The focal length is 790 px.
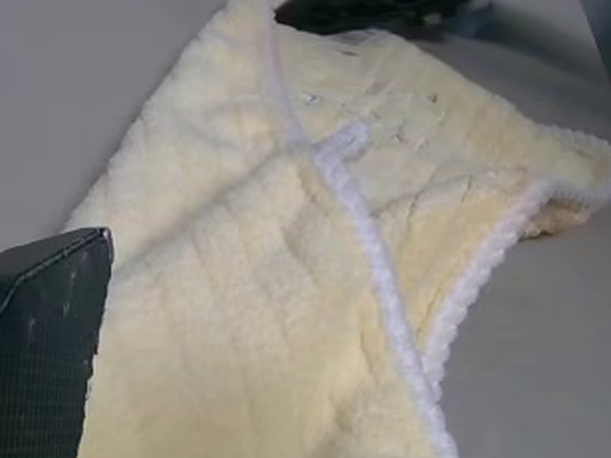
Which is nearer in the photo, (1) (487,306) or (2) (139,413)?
(2) (139,413)

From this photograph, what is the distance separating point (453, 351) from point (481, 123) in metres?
0.14

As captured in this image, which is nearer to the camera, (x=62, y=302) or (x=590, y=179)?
(x=62, y=302)

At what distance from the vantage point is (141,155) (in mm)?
257

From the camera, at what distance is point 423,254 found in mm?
249

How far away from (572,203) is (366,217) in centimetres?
13.0

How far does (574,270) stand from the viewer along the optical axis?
0.30 m

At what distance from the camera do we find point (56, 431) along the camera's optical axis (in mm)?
83

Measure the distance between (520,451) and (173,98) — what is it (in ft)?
0.56

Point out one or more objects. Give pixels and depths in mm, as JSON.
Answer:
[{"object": "towel", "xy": [302, 312], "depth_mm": 207}]

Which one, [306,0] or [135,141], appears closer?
[135,141]

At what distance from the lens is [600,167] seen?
355mm

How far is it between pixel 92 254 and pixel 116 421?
0.09 m

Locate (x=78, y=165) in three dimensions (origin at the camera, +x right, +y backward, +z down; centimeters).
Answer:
(-7.5, -25.7, -2.1)

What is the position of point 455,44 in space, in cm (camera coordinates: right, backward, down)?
(8.6, -44.6, -10.6)

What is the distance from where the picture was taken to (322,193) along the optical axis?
230 millimetres

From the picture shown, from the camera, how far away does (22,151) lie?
255 millimetres

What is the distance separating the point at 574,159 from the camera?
0.35 metres
